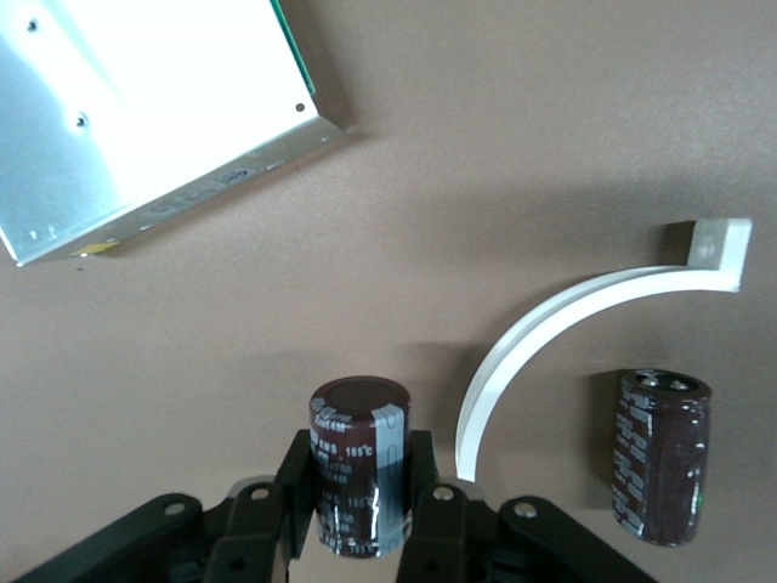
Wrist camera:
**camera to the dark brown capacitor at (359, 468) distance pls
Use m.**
0.126 metres

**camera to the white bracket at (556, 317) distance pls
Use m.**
0.169 metres

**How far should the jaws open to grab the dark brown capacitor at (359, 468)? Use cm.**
2.5 centimetres

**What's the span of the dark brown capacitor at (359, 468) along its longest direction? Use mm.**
51 millimetres

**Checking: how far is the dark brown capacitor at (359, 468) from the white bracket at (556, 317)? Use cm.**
8.9 centimetres

